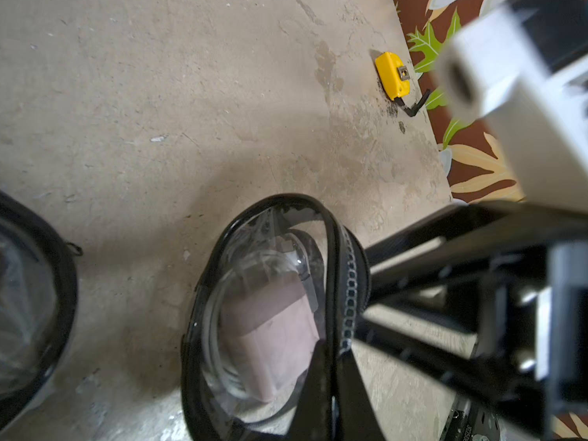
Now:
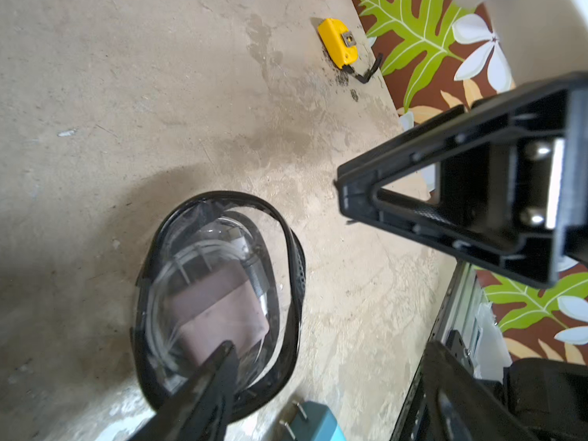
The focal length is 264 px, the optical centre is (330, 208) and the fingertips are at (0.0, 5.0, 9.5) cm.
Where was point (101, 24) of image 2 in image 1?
[198, 38]
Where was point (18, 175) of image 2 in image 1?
[113, 175]
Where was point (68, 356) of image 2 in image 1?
[131, 370]
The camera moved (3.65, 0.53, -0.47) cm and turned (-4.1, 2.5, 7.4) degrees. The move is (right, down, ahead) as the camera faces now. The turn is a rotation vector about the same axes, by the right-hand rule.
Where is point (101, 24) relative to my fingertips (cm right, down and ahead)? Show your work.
Same point in image 1: (198, 38)
Lens distortion: small
With the camera's turn undone = (198, 38) rotated by (4.1, -2.5, -7.4) degrees = (152, 26)
Shift in x = 152 - 101 = 51 px
Pixels from centre = 152 - 330 = -178 px
Depth = (focal length * move right - pixels from centre * move ahead) / shift = (264 * 3.65 - (-178) * (-0.47)) / 51 = (963.6 - 83.66) / 51 = 879.94 / 51 = 17.3 cm
Right of the camera: about -15.1 cm
Down from the camera: about -11.3 cm
From the fingertips = (right, down, depth) - fingertips = (-15.1, -11.3, 17.3) - (0.0, 5.0, 9.5) = (-15.1, -16.3, 7.8) cm
Is that point where the fingertips would close? no
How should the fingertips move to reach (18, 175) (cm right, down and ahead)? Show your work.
Same point in image 1: (113, 175)
Lens distortion: small
With the camera's turn undone = (113, 175) rotated by (4.1, -2.5, -7.4) degrees = (87, 184)
Shift in x = 87 - 18 = 69 px
Pixels from centre = 87 - 330 = -243 px
Depth = (focal length * move right - pixels from centre * move ahead) / shift = (264 * 3.65 - (-243) * (-0.47)) / 69 = (963.6 - 114.21) / 69 = 849.39 / 69 = 12.3 cm
Right of the camera: about -14.6 cm
Down from the camera: about -1.4 cm
From the fingertips = (right, down, depth) - fingertips = (-14.6, -1.4, 12.3) - (0.0, 5.0, 9.5) = (-14.6, -6.4, 2.8) cm
Is that point where the fingertips would close? no
